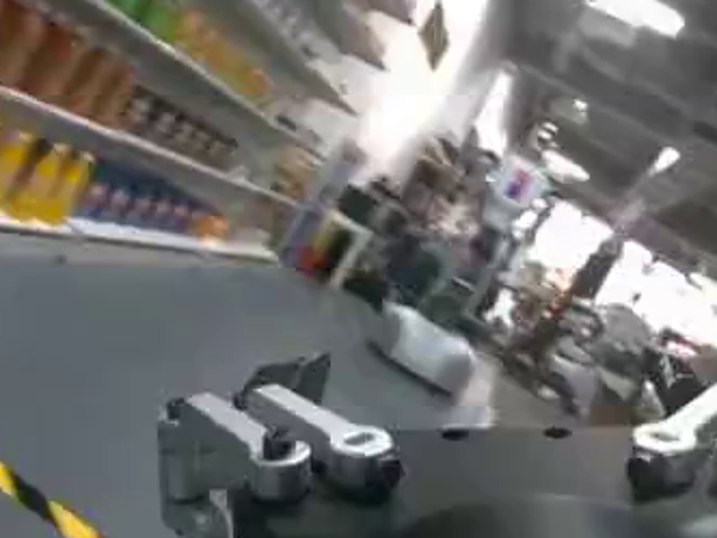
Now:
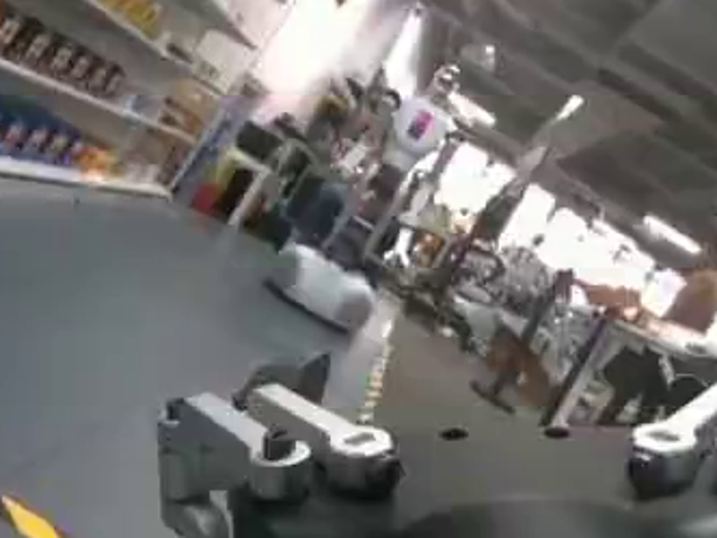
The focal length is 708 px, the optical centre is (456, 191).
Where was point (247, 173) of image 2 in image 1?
[347, 236]
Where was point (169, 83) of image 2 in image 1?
[277, 151]
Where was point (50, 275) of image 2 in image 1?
[175, 341]
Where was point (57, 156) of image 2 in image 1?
[178, 225]
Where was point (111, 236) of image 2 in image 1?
[226, 301]
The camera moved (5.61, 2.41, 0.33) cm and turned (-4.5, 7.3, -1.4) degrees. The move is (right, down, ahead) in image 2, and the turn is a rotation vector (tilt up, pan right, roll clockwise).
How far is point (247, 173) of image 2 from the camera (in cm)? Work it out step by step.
Same point in image 1: (347, 236)
Lens distortion: small
Without the rotation = (347, 236) rotated by (4.5, -7.3, 1.4) degrees = (252, 177)
Disparity in x = 252 − 247 = 5 px, too small to triangulate
Estimated depth ≈ 714.5 cm
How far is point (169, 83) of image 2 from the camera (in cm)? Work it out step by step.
Same point in image 1: (277, 151)
Lens distortion: small
Without the rotation = (277, 151) rotated by (4.5, -7.3, 1.4) degrees = (177, 86)
Disparity in x = 177 − 169 = 8 px, too small to triangulate
Estimated depth ≈ 441.5 cm
